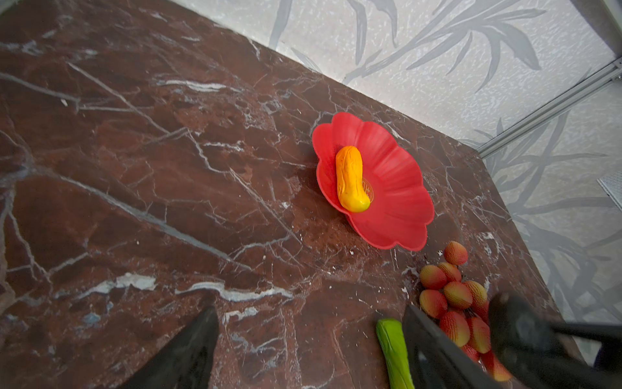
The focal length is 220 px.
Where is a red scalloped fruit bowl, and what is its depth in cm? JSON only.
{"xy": [398, 215], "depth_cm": 40.7}
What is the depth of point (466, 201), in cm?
58.5
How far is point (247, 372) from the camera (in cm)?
21.7
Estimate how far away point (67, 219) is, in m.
0.21
